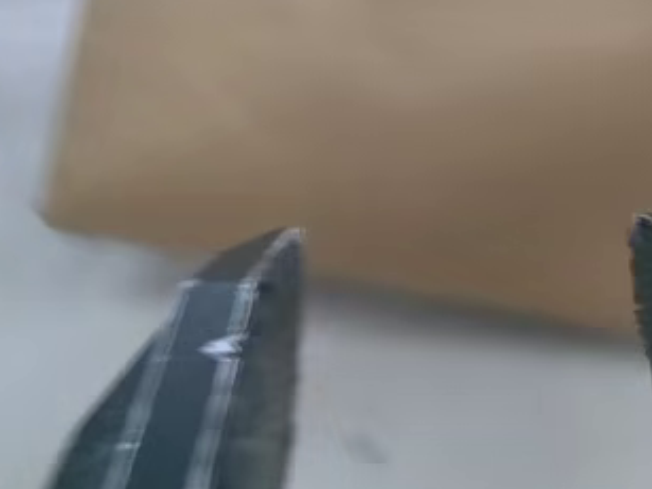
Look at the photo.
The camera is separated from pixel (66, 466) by 6.9 centimetres.
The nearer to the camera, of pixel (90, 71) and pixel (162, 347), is pixel (162, 347).
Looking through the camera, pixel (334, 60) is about 18.5 centimetres away.
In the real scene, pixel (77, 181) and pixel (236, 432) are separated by 15.1 centimetres, point to point.
